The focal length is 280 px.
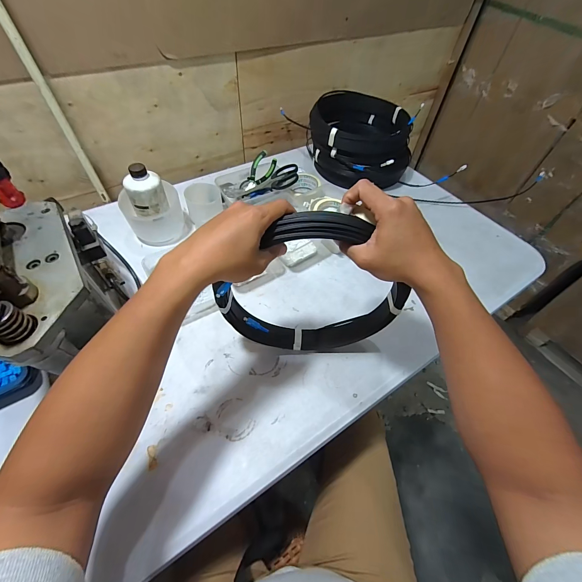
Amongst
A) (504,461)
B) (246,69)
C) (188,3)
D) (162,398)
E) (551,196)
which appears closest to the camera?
(504,461)

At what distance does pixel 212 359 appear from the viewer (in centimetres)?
51.1

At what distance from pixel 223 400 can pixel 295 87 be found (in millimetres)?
972

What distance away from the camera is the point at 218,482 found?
396 millimetres

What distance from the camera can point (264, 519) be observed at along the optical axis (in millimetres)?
862

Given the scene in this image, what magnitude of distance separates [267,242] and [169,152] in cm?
71.1

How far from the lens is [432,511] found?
961mm

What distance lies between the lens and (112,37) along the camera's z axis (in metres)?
0.610

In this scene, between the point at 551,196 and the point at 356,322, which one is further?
the point at 551,196

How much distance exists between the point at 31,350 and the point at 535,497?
19.25 inches

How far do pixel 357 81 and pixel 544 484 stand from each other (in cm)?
119.8

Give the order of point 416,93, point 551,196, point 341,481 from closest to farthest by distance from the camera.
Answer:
point 341,481 → point 551,196 → point 416,93

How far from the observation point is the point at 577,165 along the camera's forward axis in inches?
38.18

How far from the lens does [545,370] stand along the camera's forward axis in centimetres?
131.6

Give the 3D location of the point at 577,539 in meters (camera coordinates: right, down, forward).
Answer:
(0.228, 0.198, 0.226)

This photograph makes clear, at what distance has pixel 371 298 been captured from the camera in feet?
1.927

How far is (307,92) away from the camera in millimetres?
961

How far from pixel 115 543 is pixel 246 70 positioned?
3.446 feet

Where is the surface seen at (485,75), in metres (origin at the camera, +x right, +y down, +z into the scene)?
(0.754, -0.835, 1.101)

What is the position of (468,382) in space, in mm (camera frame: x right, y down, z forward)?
(184, 95, 295)

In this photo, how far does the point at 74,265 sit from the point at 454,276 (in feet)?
1.430

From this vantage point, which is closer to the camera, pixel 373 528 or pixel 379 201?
pixel 379 201

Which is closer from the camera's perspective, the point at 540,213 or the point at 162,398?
the point at 162,398
